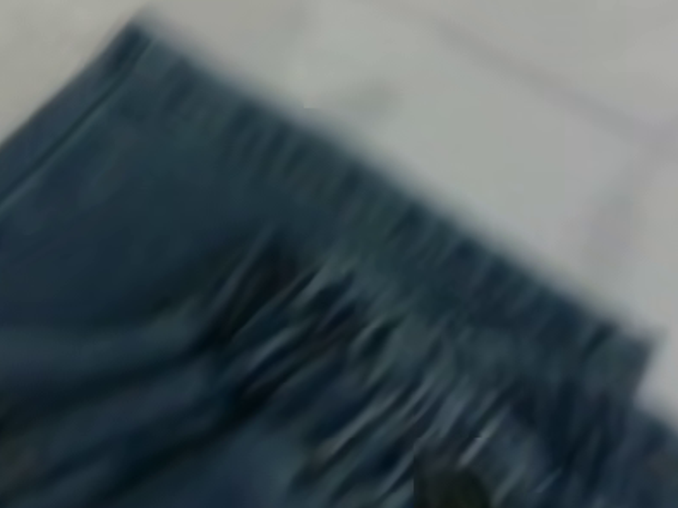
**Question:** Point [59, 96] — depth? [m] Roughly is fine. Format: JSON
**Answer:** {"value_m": 0.31}

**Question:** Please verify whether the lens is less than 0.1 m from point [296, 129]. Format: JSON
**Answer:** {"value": false}

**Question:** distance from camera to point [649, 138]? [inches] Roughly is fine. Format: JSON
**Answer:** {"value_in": 14}

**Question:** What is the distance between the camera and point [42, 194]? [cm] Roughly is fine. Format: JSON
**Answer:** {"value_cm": 30}

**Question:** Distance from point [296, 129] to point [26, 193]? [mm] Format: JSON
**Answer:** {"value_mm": 82}

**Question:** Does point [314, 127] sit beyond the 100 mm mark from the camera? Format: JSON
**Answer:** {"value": true}

